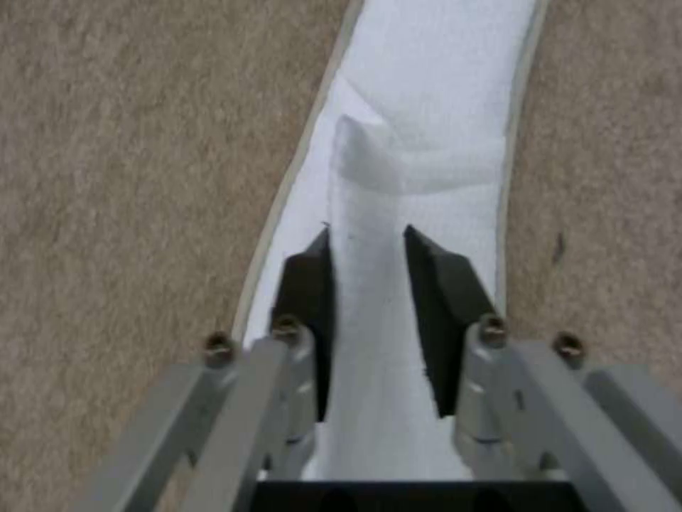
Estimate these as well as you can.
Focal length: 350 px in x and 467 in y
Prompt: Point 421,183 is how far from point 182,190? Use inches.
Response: 4.3 inches

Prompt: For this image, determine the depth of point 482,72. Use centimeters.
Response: 16.6 centimeters

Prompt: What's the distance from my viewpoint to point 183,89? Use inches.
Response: 6.4 inches

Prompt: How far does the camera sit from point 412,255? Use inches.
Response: 4.9 inches

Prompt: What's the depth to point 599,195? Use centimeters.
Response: 14.9 centimeters

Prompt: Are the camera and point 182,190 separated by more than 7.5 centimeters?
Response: yes

